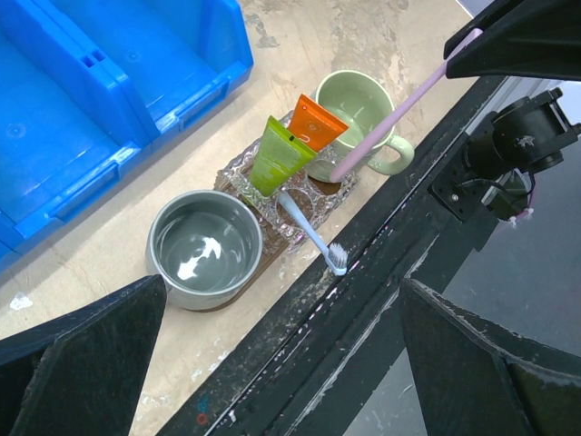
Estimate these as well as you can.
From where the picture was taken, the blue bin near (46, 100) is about 42.4 cm away.
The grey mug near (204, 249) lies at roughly 39.8 cm from the camera.
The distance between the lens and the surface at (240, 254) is 38.3 cm.
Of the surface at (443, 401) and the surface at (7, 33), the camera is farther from the surface at (7, 33).
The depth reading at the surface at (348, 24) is 58.2 cm.
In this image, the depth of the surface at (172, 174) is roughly 44.5 cm.
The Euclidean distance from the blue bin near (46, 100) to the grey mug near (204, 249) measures 23.7 cm.
